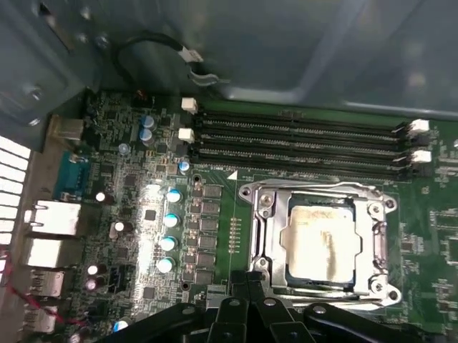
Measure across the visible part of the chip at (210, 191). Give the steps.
True size ~ 1.1 cm
Endpoints: (203, 191), (221, 191)
Apparent size = 221 - 203 = 18 px
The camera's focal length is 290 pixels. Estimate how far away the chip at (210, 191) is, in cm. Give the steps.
Distance from the camera = focal length * true size / apparent size = 290 * 1.1 / 18 = 17.7 cm
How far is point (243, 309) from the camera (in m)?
0.105
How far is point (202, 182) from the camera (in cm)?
18.3
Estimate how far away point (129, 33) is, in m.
0.140
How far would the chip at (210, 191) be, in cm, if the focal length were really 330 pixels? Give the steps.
Distance from the camera = focal length * true size / apparent size = 330 * 1.1 / 18 = 20.2 cm
